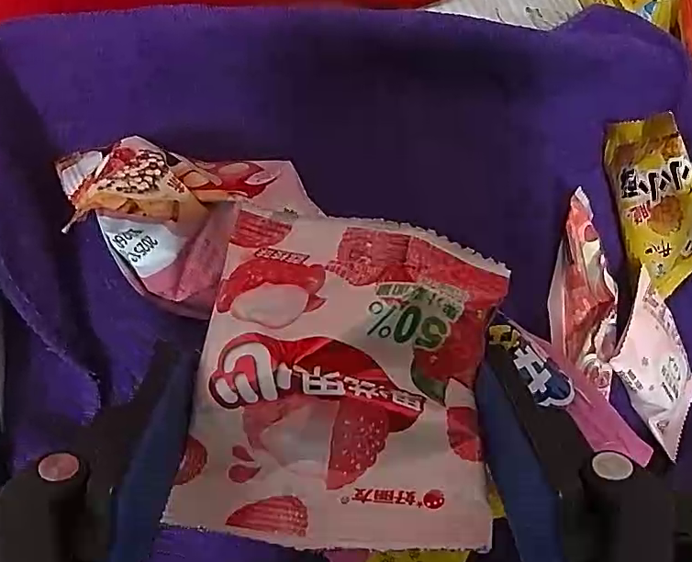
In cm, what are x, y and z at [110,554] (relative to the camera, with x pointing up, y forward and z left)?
(-3.8, 6.6, 3.1)

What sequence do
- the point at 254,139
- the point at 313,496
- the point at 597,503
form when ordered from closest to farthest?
the point at 597,503 < the point at 313,496 < the point at 254,139

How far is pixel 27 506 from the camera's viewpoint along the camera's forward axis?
0.215ft

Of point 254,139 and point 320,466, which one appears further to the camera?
point 254,139

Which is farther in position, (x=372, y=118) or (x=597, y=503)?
(x=372, y=118)

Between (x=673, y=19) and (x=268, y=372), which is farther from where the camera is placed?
(x=673, y=19)

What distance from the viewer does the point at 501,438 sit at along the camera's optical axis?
9.8 cm

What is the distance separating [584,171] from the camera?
0.25 meters

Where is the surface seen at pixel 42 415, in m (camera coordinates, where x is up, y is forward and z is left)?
(-0.041, 0.143, 0.086)

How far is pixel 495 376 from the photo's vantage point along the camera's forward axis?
0.342 feet

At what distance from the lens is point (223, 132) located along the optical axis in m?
0.19

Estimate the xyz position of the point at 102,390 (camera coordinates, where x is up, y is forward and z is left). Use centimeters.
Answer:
(-3.5, 15.8, 7.3)

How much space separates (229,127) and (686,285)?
22.8 centimetres

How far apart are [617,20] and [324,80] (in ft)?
0.59

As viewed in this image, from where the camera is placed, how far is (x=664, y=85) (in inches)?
9.78

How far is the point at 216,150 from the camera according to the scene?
0.625ft

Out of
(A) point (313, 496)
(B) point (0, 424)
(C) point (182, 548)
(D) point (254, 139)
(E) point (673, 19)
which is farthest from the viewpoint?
(E) point (673, 19)

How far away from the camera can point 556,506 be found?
7.3 cm

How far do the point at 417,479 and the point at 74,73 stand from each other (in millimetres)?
159

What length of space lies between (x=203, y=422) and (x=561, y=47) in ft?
0.72

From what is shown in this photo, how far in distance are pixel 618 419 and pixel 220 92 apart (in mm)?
168

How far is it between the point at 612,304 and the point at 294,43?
0.16 meters

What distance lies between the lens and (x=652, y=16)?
26.0cm
